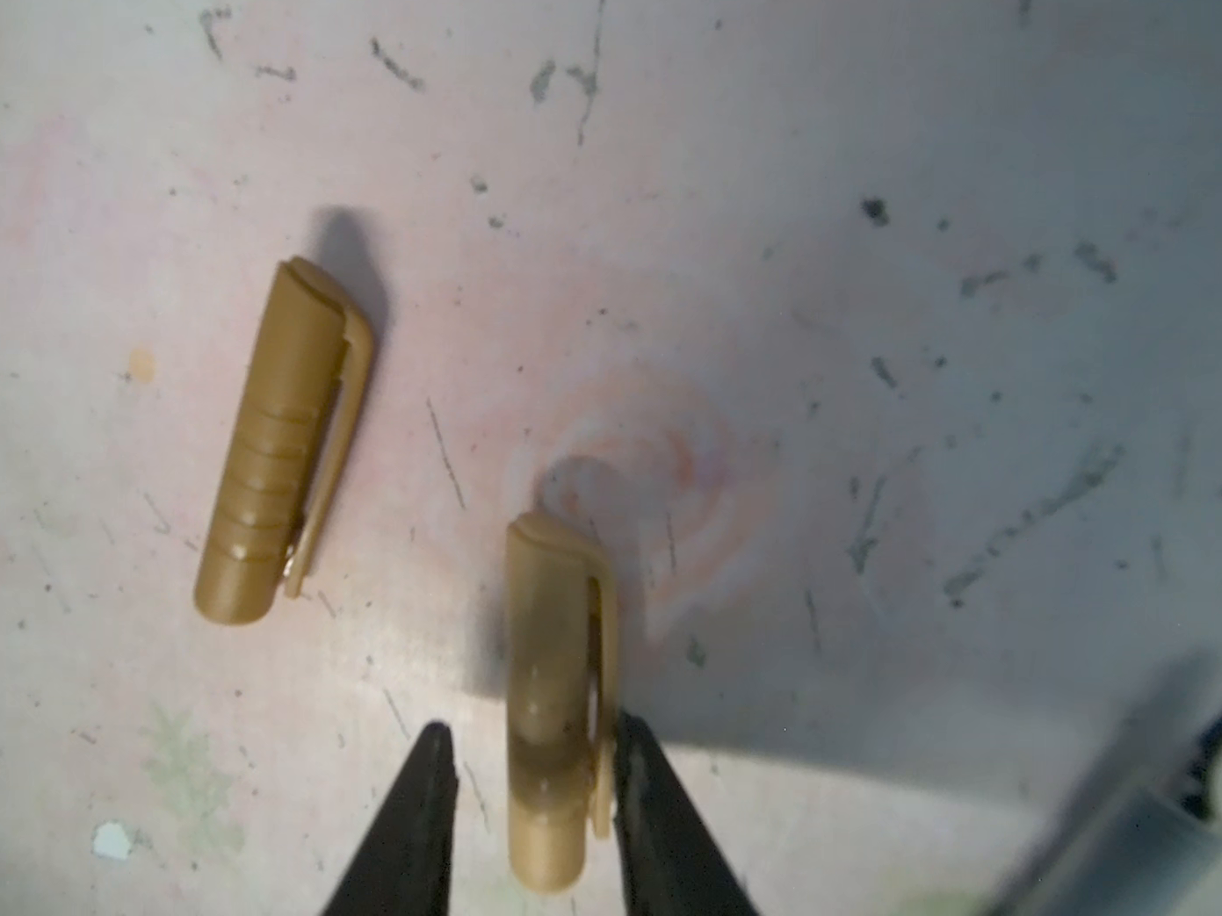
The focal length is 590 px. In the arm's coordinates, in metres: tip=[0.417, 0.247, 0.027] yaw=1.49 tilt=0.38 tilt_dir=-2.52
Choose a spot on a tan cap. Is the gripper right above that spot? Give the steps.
Tan cap: pixel (550, 667)
Going straight down, the gripper lands at: (521, 752)
Offset right in the picture ≈ 0.004 m
Offset up in the picture ≈ 0.013 m
Picture right, in the arm's axes = (cos(yaw), sin(yaw)) = (cos(1.49), sin(1.49)) = (0.081, 0.997)
Picture up, in the arm's axes = (-sin(yaw), cos(yaw)) = (-0.997, 0.081)
Move = offset right × picture right + offset up × picture up = 0.004 × (0.081, 0.997) + 0.013 × (-0.997, 0.081) = (-0.013, 0.005) m
Goal = tip + move = (0.417, 0.247) + (-0.013, 0.005) = (0.404, 0.252) m
Length of the move = √((-0.013)² + 0.005²) = 0.014 m
Lined up (within 0.02 m)? 0.014 < 0.02, so yes
